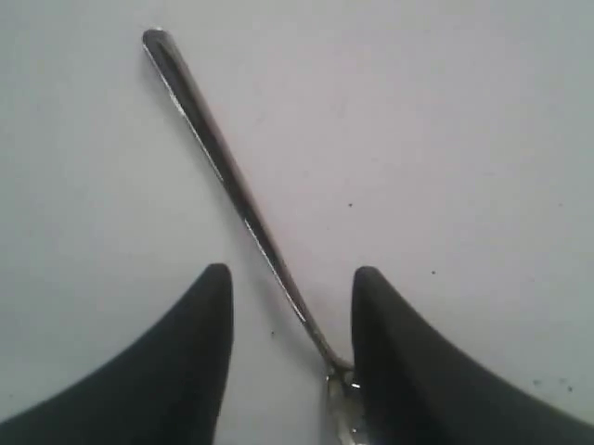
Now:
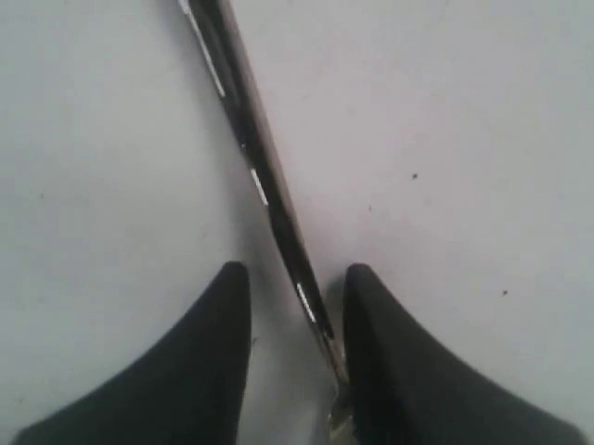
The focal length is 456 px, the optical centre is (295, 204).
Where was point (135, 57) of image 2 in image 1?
[176, 182]
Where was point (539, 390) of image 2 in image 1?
[498, 356]
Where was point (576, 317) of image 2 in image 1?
[505, 294]
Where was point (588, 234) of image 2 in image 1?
[490, 233]
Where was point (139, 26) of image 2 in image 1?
[177, 165]
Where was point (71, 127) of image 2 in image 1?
[145, 230]
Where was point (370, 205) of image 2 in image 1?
[335, 242]
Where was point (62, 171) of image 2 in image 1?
[143, 256]
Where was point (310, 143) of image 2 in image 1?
[288, 210]
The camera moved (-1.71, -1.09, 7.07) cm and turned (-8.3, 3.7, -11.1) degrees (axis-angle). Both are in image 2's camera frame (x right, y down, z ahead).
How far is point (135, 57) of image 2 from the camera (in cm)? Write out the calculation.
Same point in image 1: (176, 182)
Lens distortion: small
Corrected for the turn = (176, 182) rotated by (8.3, -3.7, 11.1) degrees = (154, 88)
Disparity in y = 88 - 57 = 31 px
Pixels from centre = 88 - 204 = -116 px
Depth = (focal length · move down - pixels from centre · move ahead) / disparity = (456 · (-1.09) - (-116) · 7.07) / 31 = (-497.04 - (-820.12)) / 31 = 323.08 / 31 = 10.4 cm
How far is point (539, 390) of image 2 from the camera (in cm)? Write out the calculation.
Same point in image 1: (498, 356)
Lens distortion: small
Corrected for the turn = (498, 356) rotated by (8.3, -3.7, 11.1) degrees = (432, 314)
Disparity in x = 432 - 539 = -107 px
Pixels from centre = 432 - 295 = 137 px
Depth = (focal length · move right - pixels from centre · move ahead) / disparity = (456 · (-1.71) - 137 · 7.07) / (-107) = (-779.76 - 968.59) / (-107) = -1748.35 / (-107) = 16.3 cm
